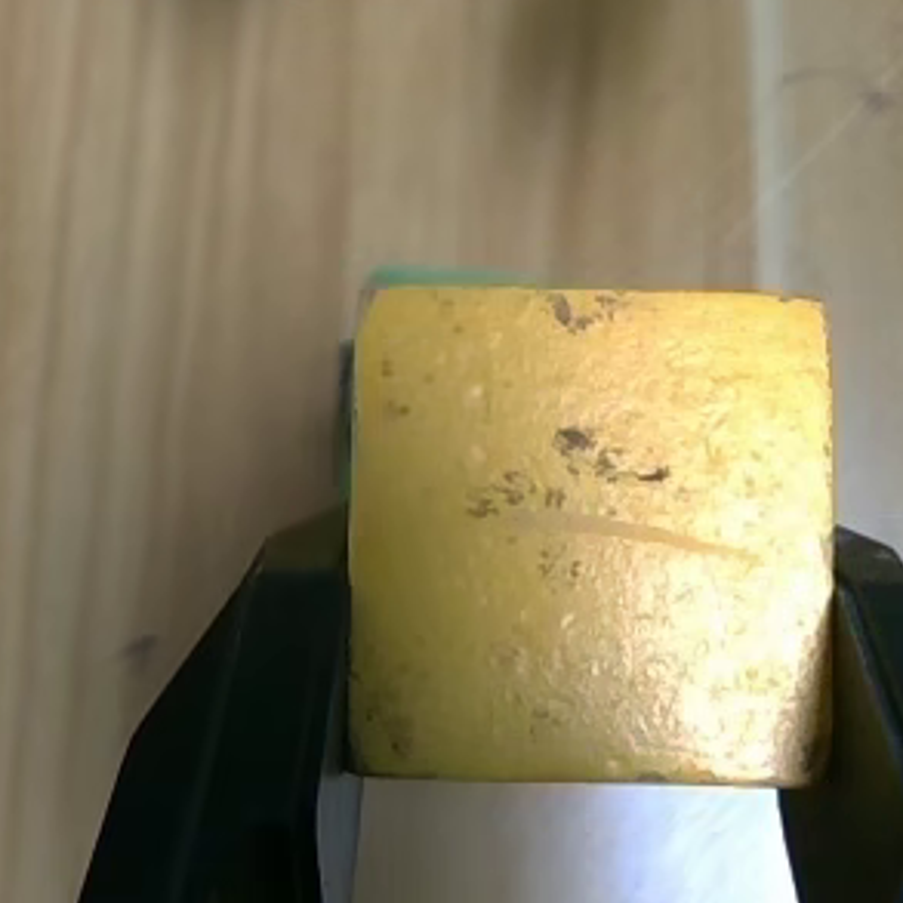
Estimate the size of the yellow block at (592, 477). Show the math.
Physical size ≈ 3.9 cm
Edges: (586, 777), (596, 294)
Size in the image = √((596 - 586)² + (777 - 294)²) = 483 px
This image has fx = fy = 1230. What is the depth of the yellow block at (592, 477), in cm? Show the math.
Depth = focal length × physical size / size in the image = 1230 × 3.9 / 483 = 9.9 cm
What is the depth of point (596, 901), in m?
0.218
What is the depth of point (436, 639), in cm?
9.7
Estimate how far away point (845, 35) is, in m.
0.252
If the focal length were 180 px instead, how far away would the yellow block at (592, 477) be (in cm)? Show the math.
Depth = focal length × physical size / size in the image = 180 × 3.9 / 483 = 1.5 cm
